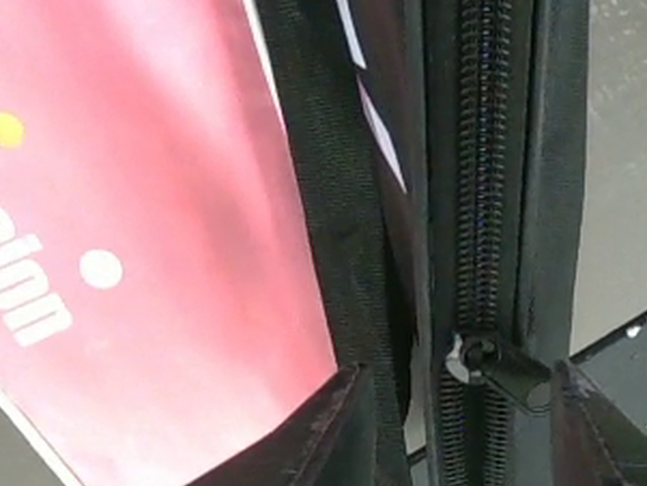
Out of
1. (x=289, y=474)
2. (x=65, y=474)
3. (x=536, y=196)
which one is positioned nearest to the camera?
(x=289, y=474)

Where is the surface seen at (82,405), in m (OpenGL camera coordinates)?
(-0.063, -0.043, -0.234)

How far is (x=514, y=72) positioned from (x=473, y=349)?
2.12 inches

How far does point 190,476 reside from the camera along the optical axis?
244mm

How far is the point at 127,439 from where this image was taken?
9.38 inches

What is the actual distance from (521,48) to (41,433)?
16.9 centimetres

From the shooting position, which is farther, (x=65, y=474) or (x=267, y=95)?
(x=65, y=474)

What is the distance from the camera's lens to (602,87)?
241mm

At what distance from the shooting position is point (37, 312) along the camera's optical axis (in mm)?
224

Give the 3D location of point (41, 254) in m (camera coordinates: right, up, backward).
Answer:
(-0.068, -0.003, -0.219)

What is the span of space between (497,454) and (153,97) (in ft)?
0.39

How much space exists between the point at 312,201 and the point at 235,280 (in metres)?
0.03

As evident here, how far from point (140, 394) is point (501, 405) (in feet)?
0.36

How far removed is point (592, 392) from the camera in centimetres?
12.6

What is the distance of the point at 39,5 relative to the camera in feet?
0.67

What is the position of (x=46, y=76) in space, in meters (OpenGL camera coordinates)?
(-0.063, 0.038, -0.207)

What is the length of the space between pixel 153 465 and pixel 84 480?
0.02 metres

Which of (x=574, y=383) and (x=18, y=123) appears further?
(x=18, y=123)

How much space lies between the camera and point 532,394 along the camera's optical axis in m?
0.16

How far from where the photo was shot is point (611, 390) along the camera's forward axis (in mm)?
269

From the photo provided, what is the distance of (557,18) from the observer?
140 mm

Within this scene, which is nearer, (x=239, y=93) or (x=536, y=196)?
(x=536, y=196)

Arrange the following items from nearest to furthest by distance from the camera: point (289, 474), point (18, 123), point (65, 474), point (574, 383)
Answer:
point (289, 474)
point (574, 383)
point (18, 123)
point (65, 474)
